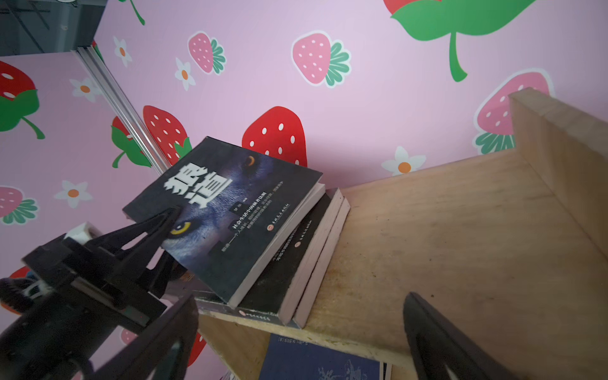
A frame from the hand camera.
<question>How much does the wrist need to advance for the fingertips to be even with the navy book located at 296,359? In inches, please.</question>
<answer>Roughly 4.5 inches.</answer>
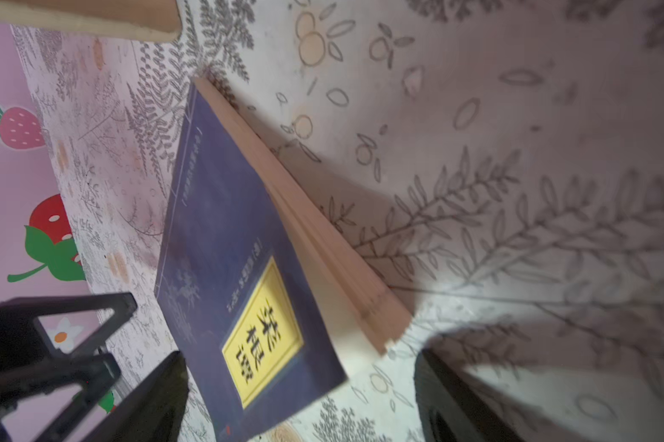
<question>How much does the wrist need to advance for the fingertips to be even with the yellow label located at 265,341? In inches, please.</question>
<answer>Roughly 1.3 inches.</answer>
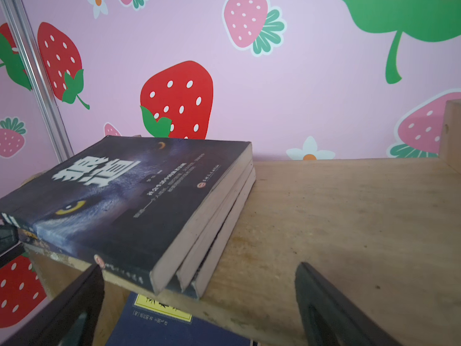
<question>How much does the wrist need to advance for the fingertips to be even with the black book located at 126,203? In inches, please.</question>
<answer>Roughly 2.1 inches.</answer>
